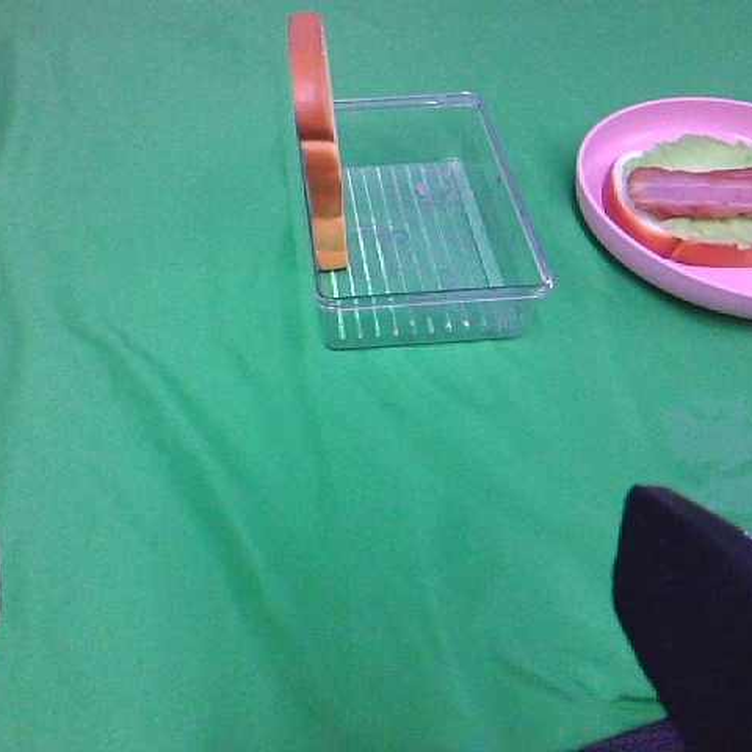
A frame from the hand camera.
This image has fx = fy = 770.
The plate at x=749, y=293 - right of the hand or not? (yes/no) -> Yes
How far ahead along the tool axis is the plate from the TCP? Answer in m. -> 0.318 m
